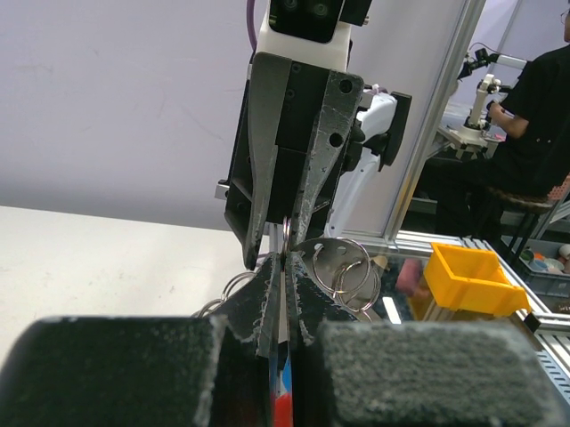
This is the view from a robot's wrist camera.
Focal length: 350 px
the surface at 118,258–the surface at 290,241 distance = 576 mm
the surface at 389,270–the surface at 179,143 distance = 522 mm
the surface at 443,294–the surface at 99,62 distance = 778 mm
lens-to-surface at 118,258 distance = 647 mm
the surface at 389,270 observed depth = 753 mm
